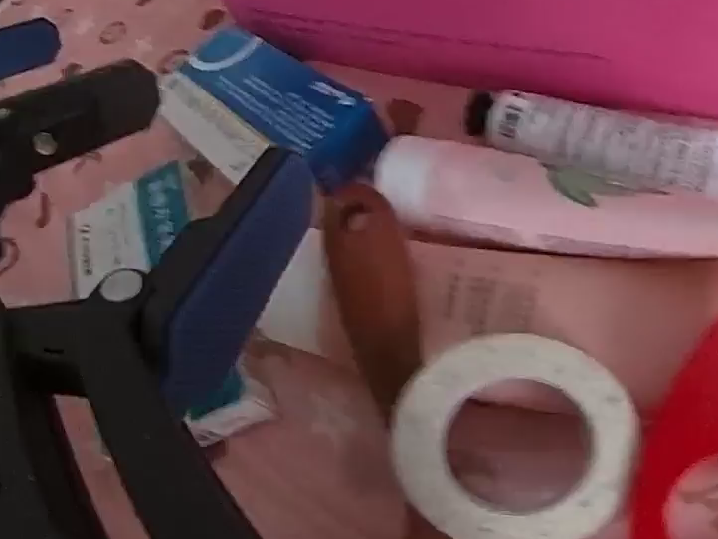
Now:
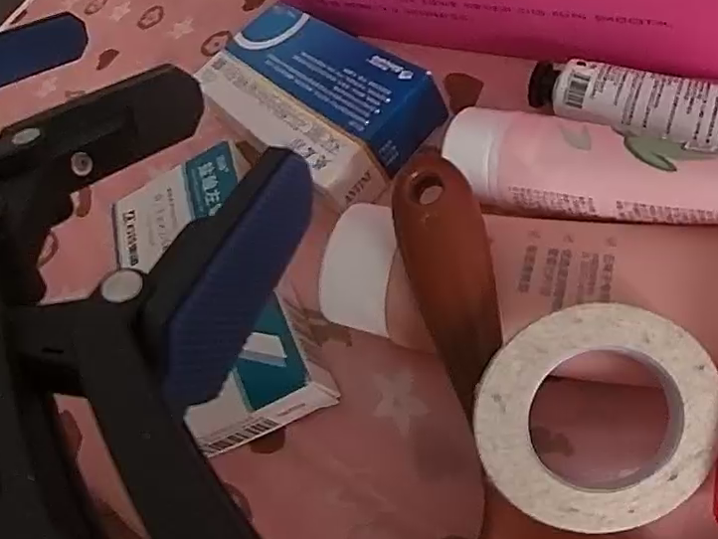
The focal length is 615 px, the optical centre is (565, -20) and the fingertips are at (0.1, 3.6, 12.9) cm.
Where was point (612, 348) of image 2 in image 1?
[527, 377]
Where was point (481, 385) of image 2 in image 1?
[399, 407]
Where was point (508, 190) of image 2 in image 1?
[437, 218]
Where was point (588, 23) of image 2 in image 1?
[527, 55]
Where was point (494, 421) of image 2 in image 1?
[411, 442]
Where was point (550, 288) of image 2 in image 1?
[473, 316]
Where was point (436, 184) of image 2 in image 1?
[363, 211]
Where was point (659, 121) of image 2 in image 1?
[590, 154]
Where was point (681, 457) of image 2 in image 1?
[593, 486]
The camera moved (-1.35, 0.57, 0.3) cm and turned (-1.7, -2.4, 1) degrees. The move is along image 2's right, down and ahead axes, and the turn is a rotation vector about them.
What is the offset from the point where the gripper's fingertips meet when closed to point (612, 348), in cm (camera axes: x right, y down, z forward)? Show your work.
Match in image 1: (527, 377)
Lens distortion: too large to triangulate
Estimated depth ≈ 12.8 cm
Right of the camera ≈ 1.1 cm
Down from the camera ≈ 8.8 cm
Offset = (right, down, depth) − fingertips = (1.1, 8.8, 12.8) − (0.1, 3.6, 12.9) = (1.0, 5.2, -0.1) cm
Between the fingers? no
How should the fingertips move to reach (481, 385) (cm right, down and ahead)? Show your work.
Match in image 1: (399, 407)
Lens distortion: too large to triangulate
Estimated depth ≈ 11.8 cm
Right of the camera ≈ -1.9 cm
Down from the camera ≈ 9.3 cm
Offset = (right, down, depth) − fingertips = (-1.9, 9.3, 11.8) − (0.1, 3.6, 12.9) = (-2.0, 5.7, -1.1) cm
Between the fingers? no
